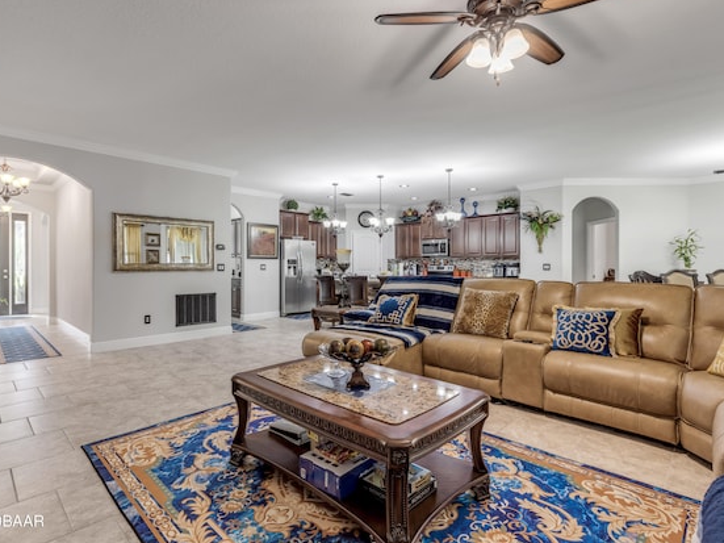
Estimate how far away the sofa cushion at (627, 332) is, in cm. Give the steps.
Endpoints: (628, 307), (625, 356)
Actual span ≈ 35.5 cm
Span in the image = √((628 - 625)² + (356 - 307)²) = 49 px
Focal length ≈ 380 px
Distance = focal length · actual span / span in the image = 380 · 35.5 / 49 = 275.3 cm
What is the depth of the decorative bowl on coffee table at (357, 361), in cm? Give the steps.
Endpoints: (320, 349), (391, 349)
Actual span ≈ 37.2 cm
Span in the image = 391 - 320 = 71 px
Distance = focal length · actual span / span in the image = 380 · 37.2 / 71 = 199.1 cm
